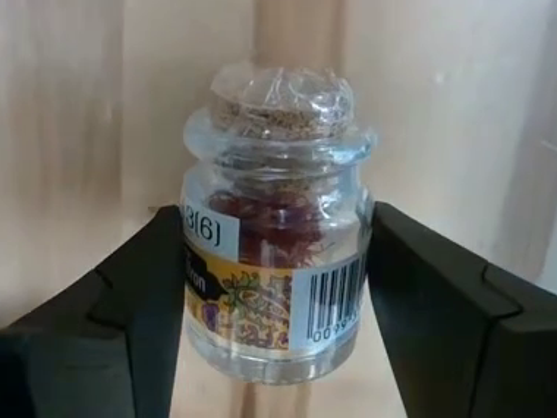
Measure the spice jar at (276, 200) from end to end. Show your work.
Actual span ≈ 6.1 cm
Endpoints: (269, 383), (282, 69)
Span in the image = √((282 - 269)² + (383 - 69)²) = 314 px
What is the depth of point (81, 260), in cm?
13.2
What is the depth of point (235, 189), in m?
0.085
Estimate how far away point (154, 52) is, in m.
0.120
